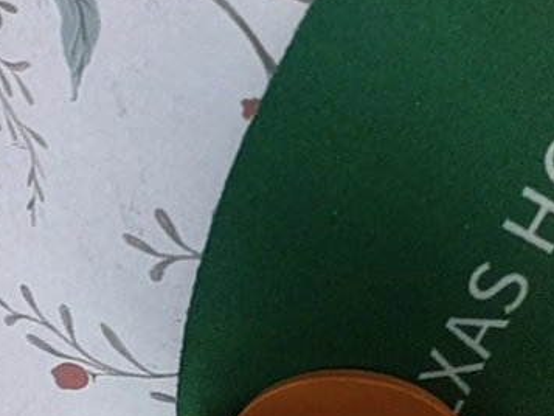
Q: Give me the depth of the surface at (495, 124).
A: Depth: 7.5 cm.
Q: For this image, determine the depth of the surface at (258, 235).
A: Looks like 8.9 cm.
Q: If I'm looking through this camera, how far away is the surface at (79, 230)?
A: The surface at (79, 230) sits about 9.7 cm away.
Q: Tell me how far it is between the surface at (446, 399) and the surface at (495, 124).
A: Roughly 5.0 cm in a straight line.
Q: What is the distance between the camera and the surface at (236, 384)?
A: Estimated at 9.8 cm.
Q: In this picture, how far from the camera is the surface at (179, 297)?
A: 9.7 cm from the camera.
